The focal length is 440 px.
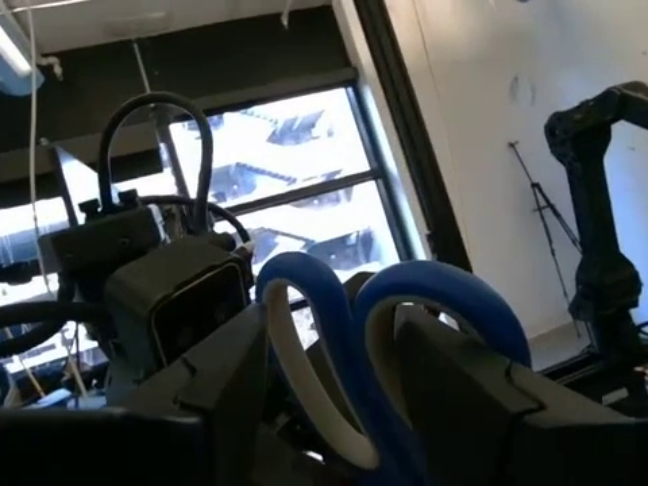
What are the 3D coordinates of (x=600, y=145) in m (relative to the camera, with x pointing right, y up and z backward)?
(0.395, 0.141, -0.654)

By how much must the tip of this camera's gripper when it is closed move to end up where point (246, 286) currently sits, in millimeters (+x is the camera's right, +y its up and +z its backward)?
(-38, 0, -89)

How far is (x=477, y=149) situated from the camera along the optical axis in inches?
128.96

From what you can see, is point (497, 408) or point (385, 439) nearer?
point (497, 408)

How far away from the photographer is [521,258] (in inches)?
131.54

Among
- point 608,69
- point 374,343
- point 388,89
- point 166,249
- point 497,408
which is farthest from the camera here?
point 608,69

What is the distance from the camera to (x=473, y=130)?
128.69 inches

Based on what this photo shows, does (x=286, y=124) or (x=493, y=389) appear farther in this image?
(x=286, y=124)

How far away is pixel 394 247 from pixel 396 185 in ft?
1.640

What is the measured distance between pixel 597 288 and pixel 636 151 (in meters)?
2.833

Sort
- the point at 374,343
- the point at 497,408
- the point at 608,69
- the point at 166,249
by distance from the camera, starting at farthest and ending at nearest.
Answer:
the point at 608,69 → the point at 166,249 → the point at 374,343 → the point at 497,408

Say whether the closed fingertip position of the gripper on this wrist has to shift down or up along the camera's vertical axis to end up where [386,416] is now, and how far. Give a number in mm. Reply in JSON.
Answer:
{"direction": "down", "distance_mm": 24}

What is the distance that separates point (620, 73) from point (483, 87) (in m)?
0.817

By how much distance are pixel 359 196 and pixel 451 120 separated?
865 millimetres

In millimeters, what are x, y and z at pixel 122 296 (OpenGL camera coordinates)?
(-86, -23, -179)

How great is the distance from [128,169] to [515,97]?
9.350 ft

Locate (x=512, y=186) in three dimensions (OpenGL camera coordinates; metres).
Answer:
(1.390, 0.415, -3.343)

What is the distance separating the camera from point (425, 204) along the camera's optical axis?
638 millimetres

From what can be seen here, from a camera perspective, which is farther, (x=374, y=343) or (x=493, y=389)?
(x=374, y=343)

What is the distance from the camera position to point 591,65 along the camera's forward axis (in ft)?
10.090

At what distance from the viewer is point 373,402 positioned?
0.361ft

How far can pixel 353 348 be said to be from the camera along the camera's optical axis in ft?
0.356

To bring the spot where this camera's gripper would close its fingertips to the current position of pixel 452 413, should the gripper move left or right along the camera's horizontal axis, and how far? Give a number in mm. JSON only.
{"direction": "right", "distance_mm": 20}

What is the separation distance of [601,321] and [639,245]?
284.5cm

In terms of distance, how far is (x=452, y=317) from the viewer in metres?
0.092

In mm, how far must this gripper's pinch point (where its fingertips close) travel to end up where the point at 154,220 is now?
153

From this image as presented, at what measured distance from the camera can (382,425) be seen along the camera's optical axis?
11.2 cm
